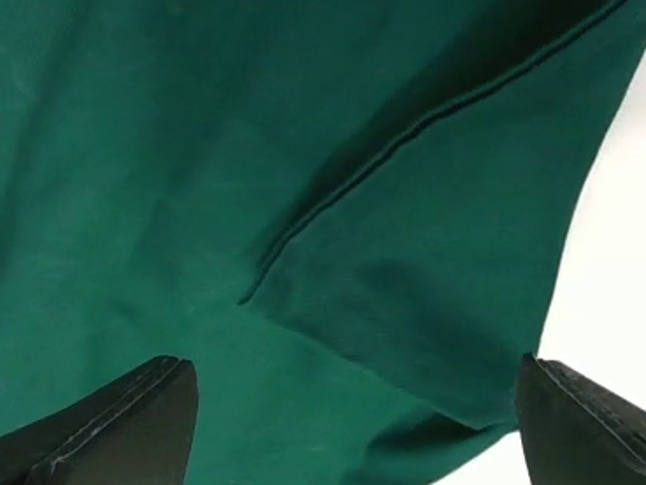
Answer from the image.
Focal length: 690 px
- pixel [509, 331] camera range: 8.9 inches
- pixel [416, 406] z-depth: 10.1 inches
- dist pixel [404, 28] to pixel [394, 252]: 2.7 inches
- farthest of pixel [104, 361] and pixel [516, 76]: pixel [104, 361]
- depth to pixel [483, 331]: 8.9 inches
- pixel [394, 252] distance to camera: 8.3 inches
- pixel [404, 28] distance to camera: 6.7 inches
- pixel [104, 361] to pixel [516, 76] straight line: 6.3 inches
